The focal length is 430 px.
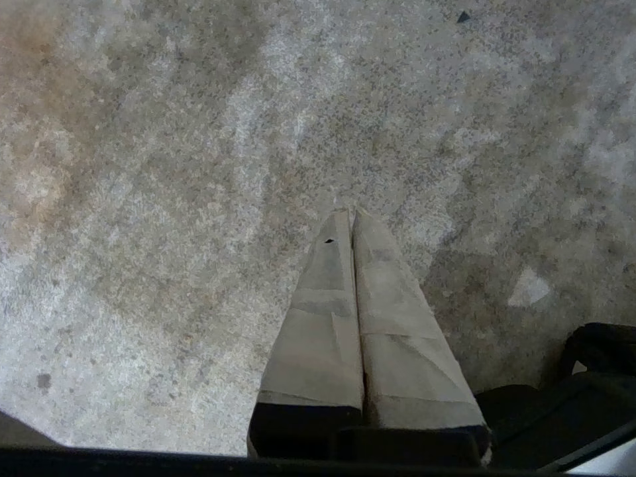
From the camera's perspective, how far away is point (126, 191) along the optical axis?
0.505 metres

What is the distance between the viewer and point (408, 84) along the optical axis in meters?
0.486

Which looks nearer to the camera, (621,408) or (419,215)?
(621,408)

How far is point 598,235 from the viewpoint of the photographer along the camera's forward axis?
51.4 cm

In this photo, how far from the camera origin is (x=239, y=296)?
1.726 ft

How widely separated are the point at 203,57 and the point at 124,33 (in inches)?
3.58

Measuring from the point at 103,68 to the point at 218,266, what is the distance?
261 millimetres

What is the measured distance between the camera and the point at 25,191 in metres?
0.507

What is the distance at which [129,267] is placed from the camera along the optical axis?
1.706 feet

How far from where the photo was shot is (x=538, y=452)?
0.319 meters

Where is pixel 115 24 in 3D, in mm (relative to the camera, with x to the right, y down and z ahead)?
(-227, -239, 476)

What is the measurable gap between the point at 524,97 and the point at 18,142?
0.586 metres

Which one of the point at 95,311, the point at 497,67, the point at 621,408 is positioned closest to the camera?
the point at 621,408

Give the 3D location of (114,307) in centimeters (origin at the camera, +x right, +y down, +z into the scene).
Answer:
(-25.4, 8.7, 52.8)

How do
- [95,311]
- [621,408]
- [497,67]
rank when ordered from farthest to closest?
[95,311], [497,67], [621,408]

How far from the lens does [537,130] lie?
0.493m

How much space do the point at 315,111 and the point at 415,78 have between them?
4.60 inches

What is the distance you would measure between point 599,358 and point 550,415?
178 mm

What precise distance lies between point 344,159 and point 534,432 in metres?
0.324

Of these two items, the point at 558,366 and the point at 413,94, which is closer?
the point at 413,94

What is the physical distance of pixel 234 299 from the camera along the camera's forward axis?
52.6 centimetres

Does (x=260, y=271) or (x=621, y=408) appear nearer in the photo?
(x=621, y=408)

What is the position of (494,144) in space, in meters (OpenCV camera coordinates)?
(0.201, -0.107, 0.496)
